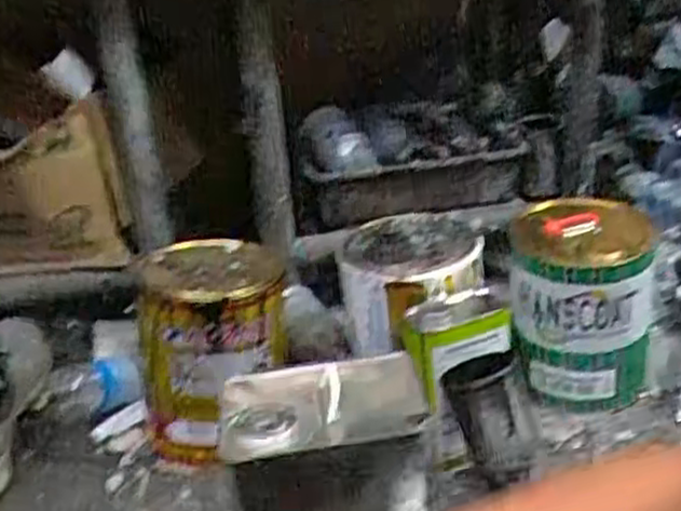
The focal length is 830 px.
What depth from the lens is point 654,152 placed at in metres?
1.188

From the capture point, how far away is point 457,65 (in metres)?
1.271

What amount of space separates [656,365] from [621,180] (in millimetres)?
288

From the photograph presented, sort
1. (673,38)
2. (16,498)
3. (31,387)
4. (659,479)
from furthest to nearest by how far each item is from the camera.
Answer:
(673,38) → (31,387) → (16,498) → (659,479)

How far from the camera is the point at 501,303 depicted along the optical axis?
0.889 m

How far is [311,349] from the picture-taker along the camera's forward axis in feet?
3.505

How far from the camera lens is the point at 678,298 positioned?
1.106 metres

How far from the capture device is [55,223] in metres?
1.052

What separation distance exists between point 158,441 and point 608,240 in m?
0.551

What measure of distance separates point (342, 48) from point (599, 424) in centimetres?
56.6

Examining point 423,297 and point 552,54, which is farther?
point 552,54

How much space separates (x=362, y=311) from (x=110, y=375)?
35.1 centimetres

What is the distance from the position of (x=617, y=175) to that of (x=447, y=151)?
11.18 inches

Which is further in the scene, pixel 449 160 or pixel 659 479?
pixel 449 160

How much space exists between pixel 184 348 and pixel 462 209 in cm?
45.0

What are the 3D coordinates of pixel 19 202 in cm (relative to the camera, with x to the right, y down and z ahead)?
(-39.2, -6.5, 103.3)

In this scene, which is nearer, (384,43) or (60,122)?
(60,122)

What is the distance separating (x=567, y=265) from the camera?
2.863 ft

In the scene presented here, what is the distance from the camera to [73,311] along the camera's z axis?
1112 mm

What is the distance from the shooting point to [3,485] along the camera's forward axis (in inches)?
35.77

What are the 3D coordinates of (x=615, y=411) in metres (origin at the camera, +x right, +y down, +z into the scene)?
(0.321, 0.181, 0.953)

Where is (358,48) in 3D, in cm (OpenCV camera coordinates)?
(2.5, -27.2, 108.3)

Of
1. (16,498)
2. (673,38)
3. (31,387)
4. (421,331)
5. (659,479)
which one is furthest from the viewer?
(673,38)
